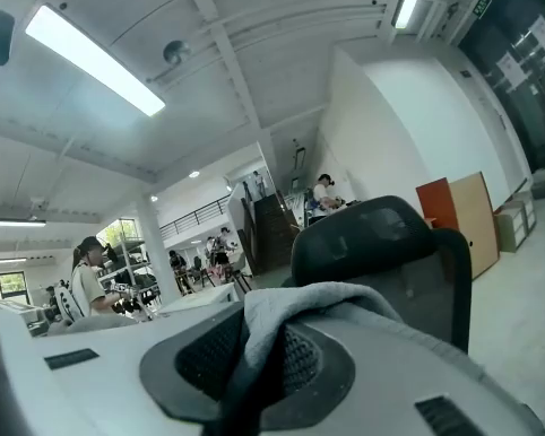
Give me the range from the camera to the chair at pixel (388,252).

0.35 m.

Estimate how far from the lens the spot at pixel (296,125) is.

3.18 m.

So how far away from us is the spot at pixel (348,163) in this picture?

2.93 m.

